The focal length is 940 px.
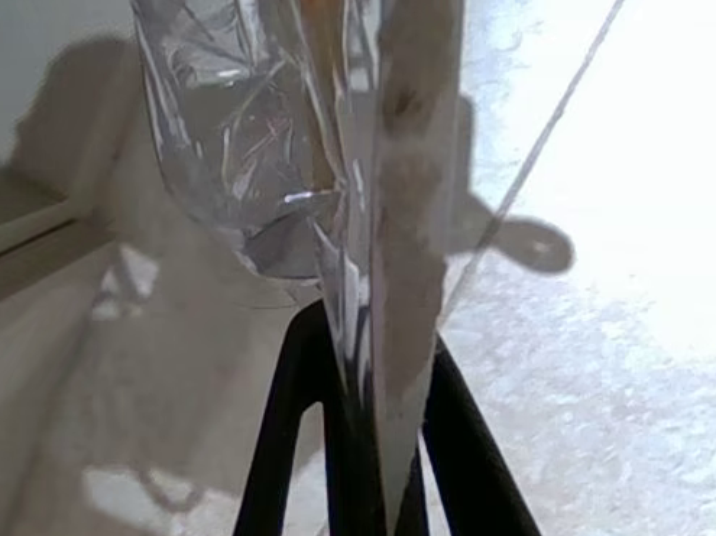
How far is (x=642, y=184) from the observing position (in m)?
0.349

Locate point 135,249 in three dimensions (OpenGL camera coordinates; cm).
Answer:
(-9.0, 0.7, -37.4)

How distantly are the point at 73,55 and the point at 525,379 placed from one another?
20.5cm

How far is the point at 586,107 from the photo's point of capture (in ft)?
1.135

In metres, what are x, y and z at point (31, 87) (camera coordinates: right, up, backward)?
(-0.116, 0.063, -0.330)

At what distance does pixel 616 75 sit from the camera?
34.3 centimetres

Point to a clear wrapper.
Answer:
(249, 67)

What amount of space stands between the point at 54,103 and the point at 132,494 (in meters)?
0.171

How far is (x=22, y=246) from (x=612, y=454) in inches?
9.22

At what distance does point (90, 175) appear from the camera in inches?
13.53

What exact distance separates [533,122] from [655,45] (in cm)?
4.7

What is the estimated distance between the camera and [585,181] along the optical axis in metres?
0.352

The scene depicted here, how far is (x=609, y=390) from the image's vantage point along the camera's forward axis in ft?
1.204

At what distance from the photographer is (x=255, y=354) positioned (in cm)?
38.6

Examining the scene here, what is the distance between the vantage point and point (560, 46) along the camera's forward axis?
34.2cm
